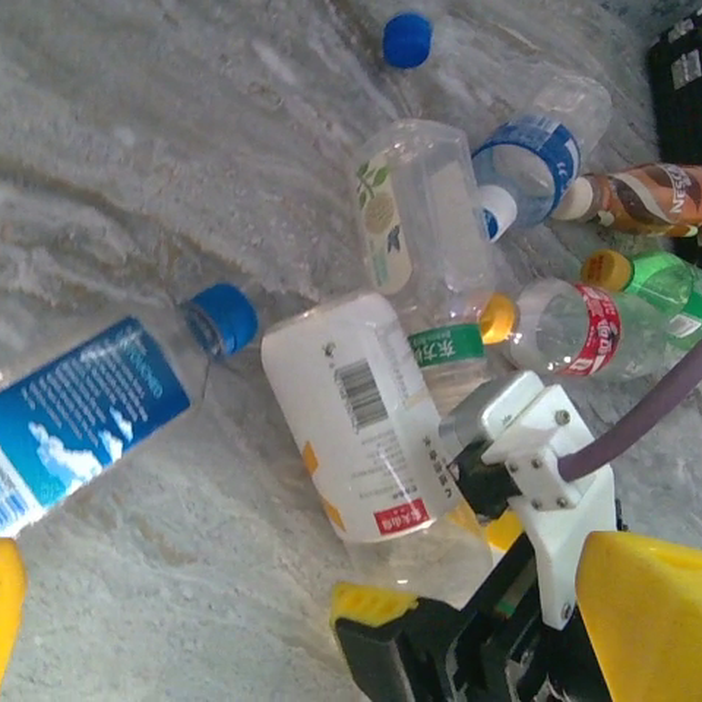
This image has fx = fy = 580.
**Question:** If the wrist camera were remounted upside down, on which side of the blue-labelled bottle at (x=50, y=430) would the gripper show up in its photos, left or right?
**Answer:** Left

**Question:** From the camera's viewpoint, on which side of the white-labelled bottle at (x=363, y=424) is the blue-labelled bottle at (x=50, y=430) not located: left or right?
**Answer:** Right

